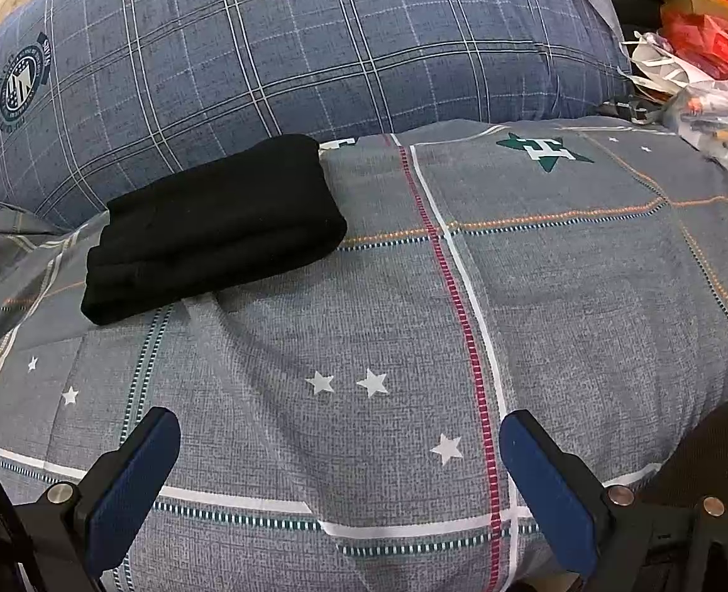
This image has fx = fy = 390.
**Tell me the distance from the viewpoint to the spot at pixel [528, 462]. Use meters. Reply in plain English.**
Relative to the camera, the spot at pixel [528, 462] sits at a depth of 0.090 metres.

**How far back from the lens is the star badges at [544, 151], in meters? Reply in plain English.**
The z-distance from the camera to the star badges at [544, 151] is 0.368 metres.

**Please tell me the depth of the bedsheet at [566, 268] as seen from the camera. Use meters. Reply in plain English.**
The camera sees the bedsheet at [566, 268] at a depth of 0.255 metres.

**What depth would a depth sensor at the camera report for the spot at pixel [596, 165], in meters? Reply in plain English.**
The distance from the camera to the spot at pixel [596, 165] comes out to 0.348 metres.

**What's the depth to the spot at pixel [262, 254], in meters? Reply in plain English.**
The spot at pixel [262, 254] lies at roughly 0.259 metres from the camera.

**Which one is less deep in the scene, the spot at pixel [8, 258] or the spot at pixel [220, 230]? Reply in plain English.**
The nearer to the camera, of the spot at pixel [8, 258] and the spot at pixel [220, 230], is the spot at pixel [220, 230].

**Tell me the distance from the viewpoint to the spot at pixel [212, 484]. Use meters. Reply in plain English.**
The image puts the spot at pixel [212, 484] at a depth of 0.187 metres.

